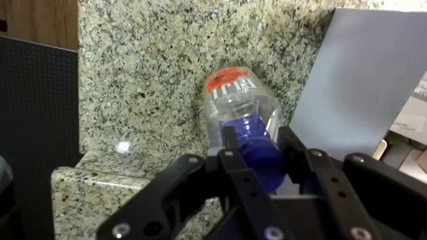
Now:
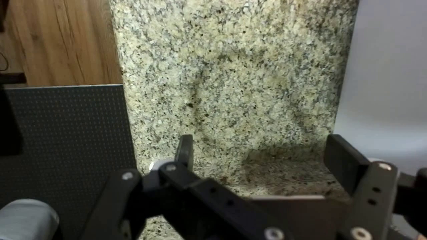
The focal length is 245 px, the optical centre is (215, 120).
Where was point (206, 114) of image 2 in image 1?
[157, 108]
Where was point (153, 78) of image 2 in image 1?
[109, 59]
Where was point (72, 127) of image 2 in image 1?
[45, 87]
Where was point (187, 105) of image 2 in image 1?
[139, 94]
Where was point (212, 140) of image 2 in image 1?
[158, 134]
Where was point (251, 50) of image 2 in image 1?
[212, 56]
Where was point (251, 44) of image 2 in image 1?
[213, 50]
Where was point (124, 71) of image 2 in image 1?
[80, 45]
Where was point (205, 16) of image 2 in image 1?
[172, 12]
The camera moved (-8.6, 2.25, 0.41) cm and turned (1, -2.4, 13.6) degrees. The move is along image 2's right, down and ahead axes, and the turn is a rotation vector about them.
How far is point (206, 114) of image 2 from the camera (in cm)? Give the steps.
Same point in image 1: (157, 108)
Lens distortion: small
Corrected for the turn = (157, 108) rotated by (-1, 2.4, -13.6) degrees = (167, 125)
Disparity in x = 167 - 206 = -39 px
Pixels from centre = 167 - 215 = -48 px
Depth = (focal length · move right - pixels from centre · move ahead) / disparity = (245 · (-8.6) - (-48) · 0.41) / (-39) = (-2107 - (-19.68)) / (-39) = -2087.32 / (-39) = 53.5 cm
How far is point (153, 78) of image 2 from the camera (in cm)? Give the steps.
Same point in image 1: (109, 59)
Lens distortion: small
Corrected for the turn = (109, 59) rotated by (-1, 2.4, -13.6) degrees = (111, 89)
Disparity in x = 111 - 153 = -42 px
Pixels from centre = 111 - 215 = -104 px
Depth = (focal length · move right - pixels from centre · move ahead) / disparity = (245 · (-8.6) - (-104) · 0.41) / (-42) = (-2107 - (-42.64)) / (-42) = -2064.36 / (-42) = 49.2 cm
